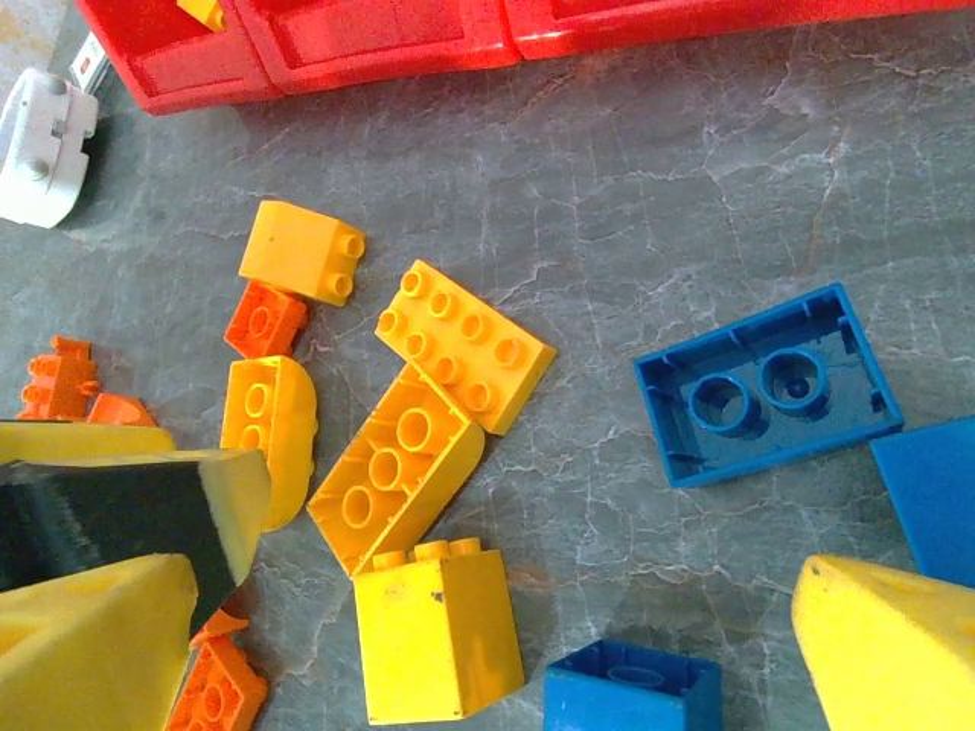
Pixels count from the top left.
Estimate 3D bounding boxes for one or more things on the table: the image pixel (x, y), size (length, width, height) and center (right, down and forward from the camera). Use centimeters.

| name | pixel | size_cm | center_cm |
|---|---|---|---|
| blue toy block | [799, 378] | [4.8, 3.2, 2.4] | [6.4, 0.8, 13.8] |

